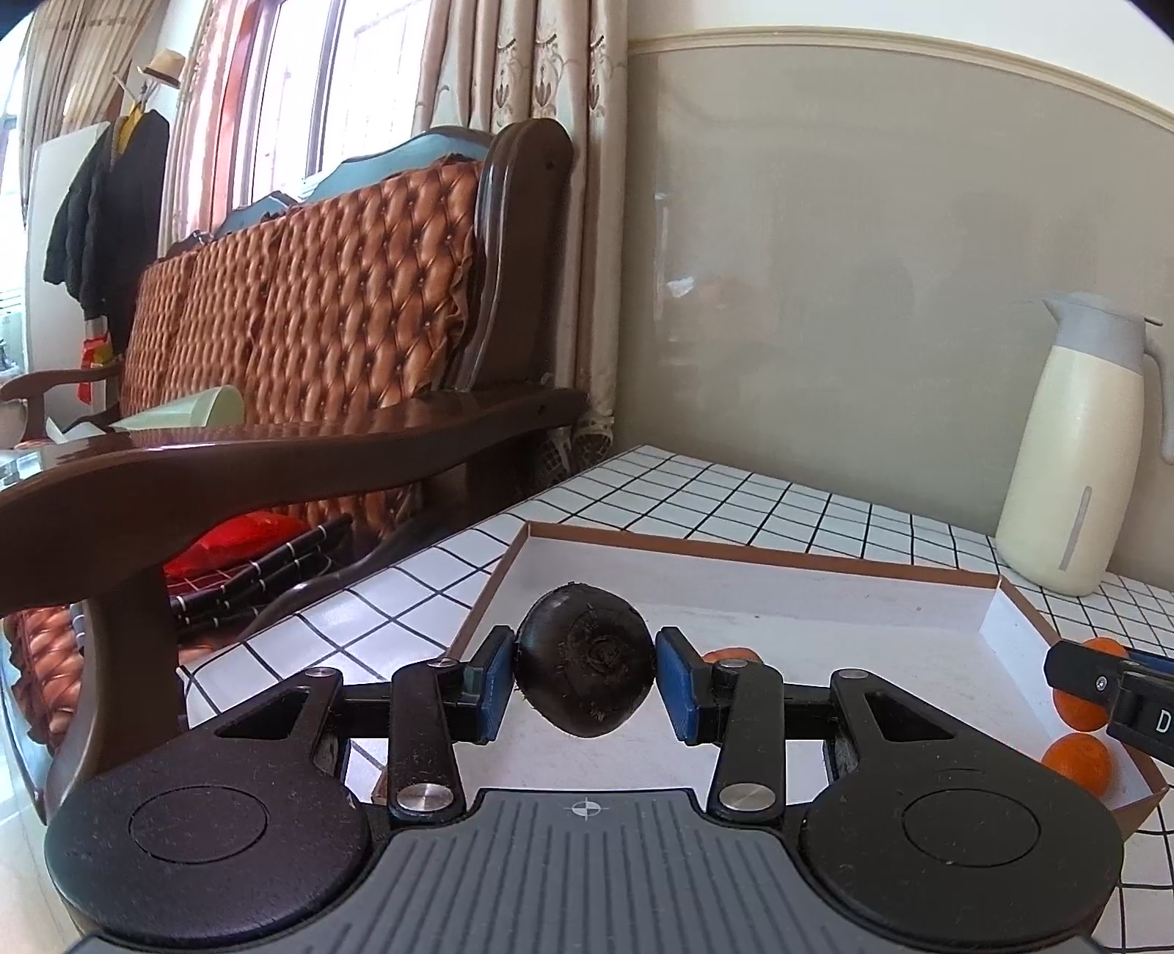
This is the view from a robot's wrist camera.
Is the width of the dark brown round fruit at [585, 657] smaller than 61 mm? yes
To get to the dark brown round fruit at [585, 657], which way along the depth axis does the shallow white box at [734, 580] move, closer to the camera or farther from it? closer
